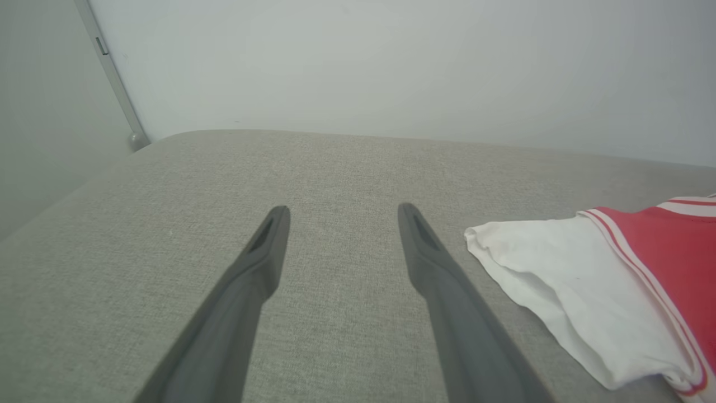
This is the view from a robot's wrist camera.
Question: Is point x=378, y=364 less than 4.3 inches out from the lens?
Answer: no

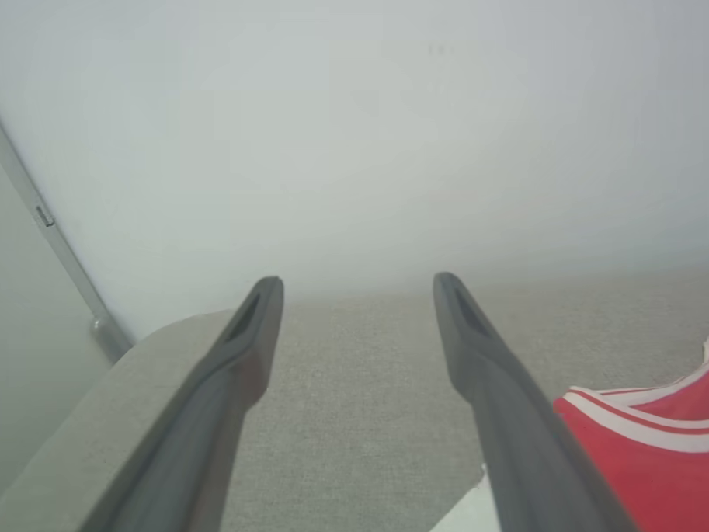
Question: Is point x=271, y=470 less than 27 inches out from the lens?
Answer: yes

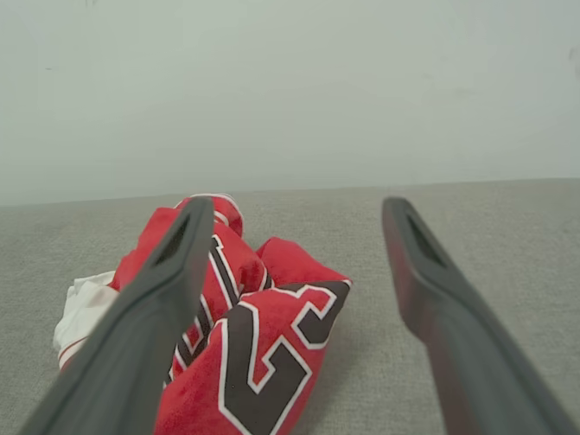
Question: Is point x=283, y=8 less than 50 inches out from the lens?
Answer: yes

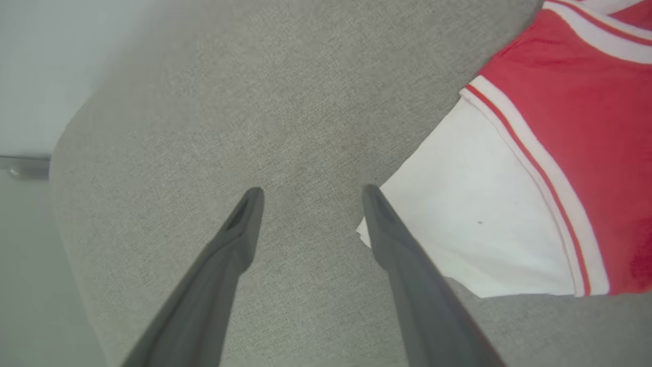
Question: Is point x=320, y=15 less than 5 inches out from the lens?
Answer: no

